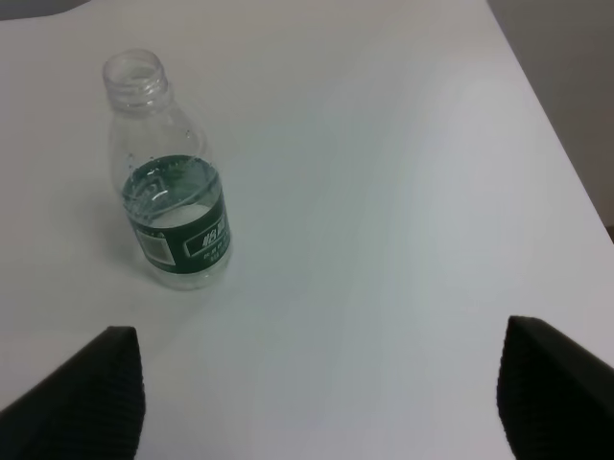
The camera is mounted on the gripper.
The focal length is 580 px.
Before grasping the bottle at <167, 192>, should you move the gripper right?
no
